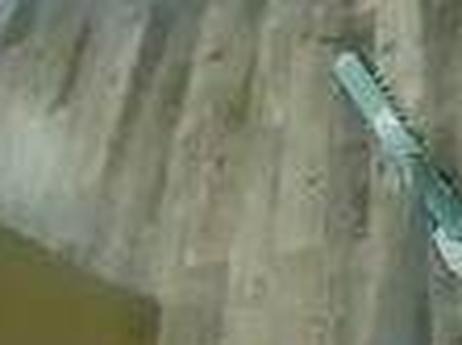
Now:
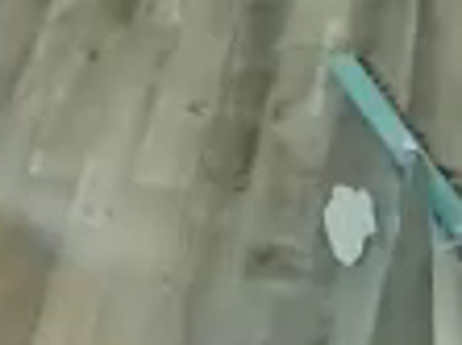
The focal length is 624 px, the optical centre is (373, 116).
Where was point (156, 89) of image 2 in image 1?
[277, 175]
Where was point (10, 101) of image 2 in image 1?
[158, 214]
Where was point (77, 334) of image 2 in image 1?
out of view
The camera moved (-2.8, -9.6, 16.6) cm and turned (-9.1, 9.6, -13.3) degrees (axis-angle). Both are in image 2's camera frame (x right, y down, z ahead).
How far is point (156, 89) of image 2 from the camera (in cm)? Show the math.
Same point in image 1: (277, 175)
Lens distortion: too large to triangulate
Estimated depth ≈ 96.8 cm
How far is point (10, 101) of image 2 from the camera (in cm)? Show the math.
Same point in image 1: (158, 214)
Lens distortion: too large to triangulate
Estimated depth ≈ 100.7 cm
